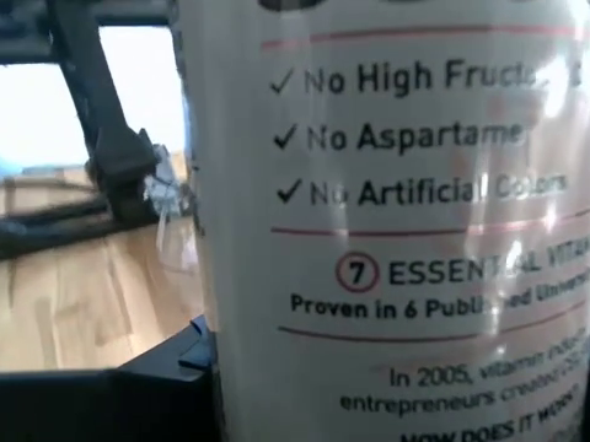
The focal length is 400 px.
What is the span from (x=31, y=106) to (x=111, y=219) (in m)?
1.970

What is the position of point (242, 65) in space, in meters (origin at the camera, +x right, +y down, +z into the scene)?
(-0.006, -0.018, 0.047)

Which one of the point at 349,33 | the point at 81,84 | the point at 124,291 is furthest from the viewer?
the point at 124,291

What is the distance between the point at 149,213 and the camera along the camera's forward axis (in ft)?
2.209

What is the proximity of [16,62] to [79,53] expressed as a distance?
0.564m

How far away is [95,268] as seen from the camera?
618 mm

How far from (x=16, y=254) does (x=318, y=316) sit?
696mm

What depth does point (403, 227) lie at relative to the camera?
1.80 inches

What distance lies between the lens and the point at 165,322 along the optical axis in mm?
567

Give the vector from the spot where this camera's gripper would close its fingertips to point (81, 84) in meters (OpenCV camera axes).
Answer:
(-0.286, -0.189, 0.414)

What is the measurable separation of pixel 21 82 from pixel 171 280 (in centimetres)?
233.9

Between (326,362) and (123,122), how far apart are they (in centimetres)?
58.8

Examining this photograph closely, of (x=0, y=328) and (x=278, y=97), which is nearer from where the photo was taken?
(x=278, y=97)

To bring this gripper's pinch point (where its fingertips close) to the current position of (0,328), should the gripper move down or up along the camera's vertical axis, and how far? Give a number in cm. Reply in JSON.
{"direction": "down", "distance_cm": 11.9}

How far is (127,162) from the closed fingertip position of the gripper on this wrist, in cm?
55.3

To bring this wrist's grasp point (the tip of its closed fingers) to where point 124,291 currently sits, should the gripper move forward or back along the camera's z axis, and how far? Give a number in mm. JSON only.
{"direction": "forward", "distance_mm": 487}

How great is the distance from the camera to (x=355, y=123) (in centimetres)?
4.4

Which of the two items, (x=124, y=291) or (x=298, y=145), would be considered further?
(x=124, y=291)

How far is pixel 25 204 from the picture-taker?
0.686m

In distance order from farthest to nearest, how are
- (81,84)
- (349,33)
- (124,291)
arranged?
(124,291) > (81,84) > (349,33)

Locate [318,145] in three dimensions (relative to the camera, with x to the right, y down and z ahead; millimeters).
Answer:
(3, -9, 45)

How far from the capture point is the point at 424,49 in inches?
1.64

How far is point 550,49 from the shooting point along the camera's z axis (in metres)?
0.042

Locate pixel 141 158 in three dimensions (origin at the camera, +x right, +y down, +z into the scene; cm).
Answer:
(-21.9, -8.9, 59.7)

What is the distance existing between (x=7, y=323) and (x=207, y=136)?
2.058 ft

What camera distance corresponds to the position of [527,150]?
0.145ft
